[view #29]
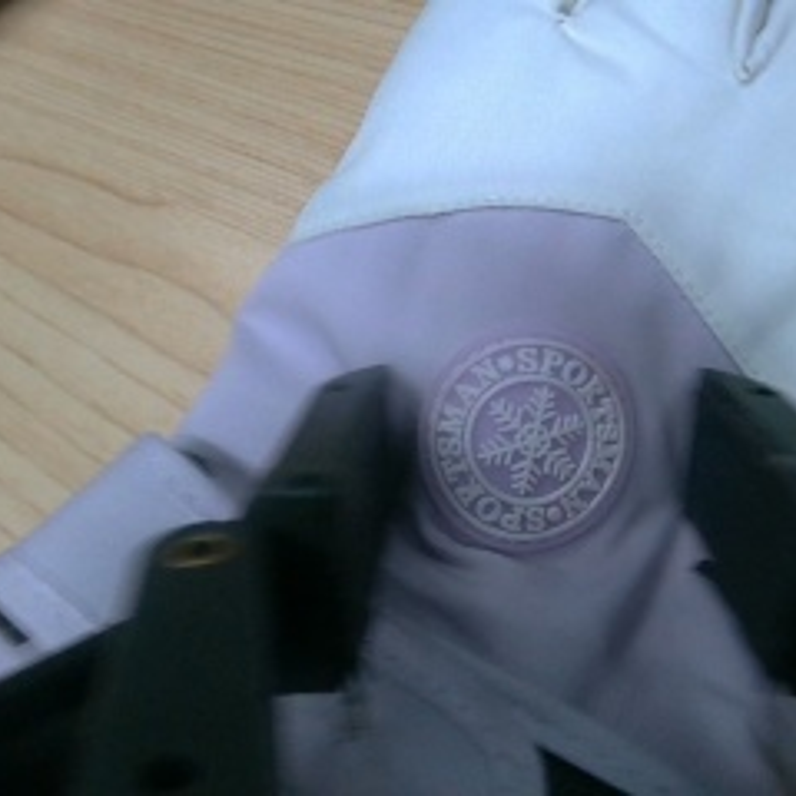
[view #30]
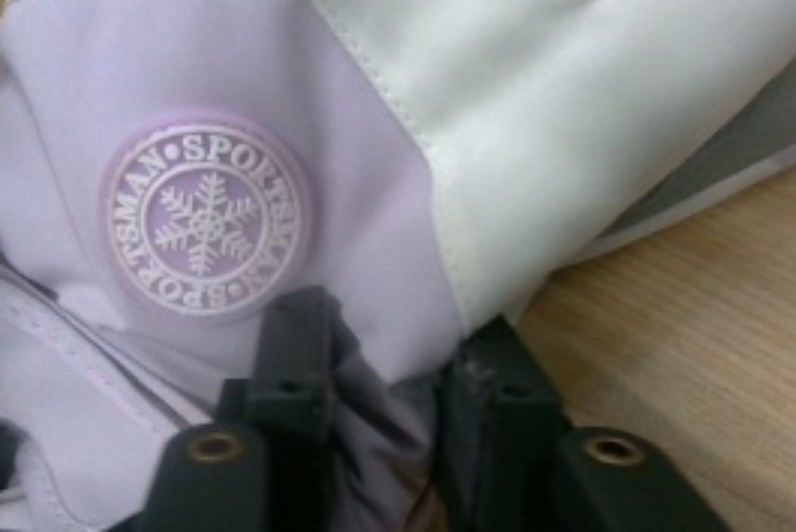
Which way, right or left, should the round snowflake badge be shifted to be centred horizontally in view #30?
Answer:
Right
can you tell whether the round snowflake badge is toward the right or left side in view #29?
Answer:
Right
